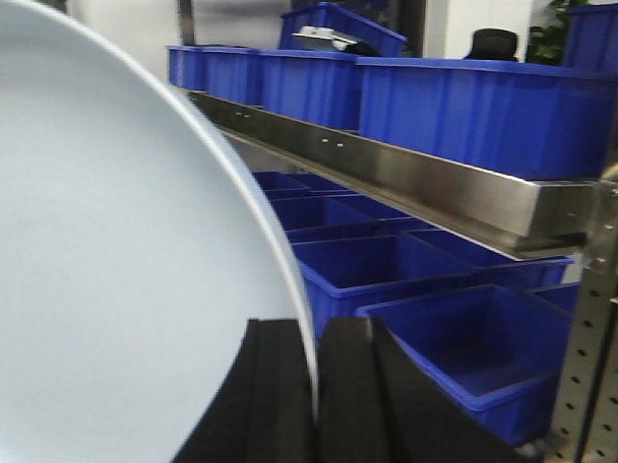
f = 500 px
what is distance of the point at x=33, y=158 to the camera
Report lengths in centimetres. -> 14.7 centimetres
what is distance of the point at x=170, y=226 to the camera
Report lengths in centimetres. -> 14.0 centimetres
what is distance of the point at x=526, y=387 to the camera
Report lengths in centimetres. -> 101.1 centimetres
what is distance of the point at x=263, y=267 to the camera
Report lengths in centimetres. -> 13.1 centimetres
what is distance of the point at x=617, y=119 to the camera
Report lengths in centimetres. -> 68.7 centimetres
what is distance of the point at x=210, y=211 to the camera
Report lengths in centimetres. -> 13.4 centimetres
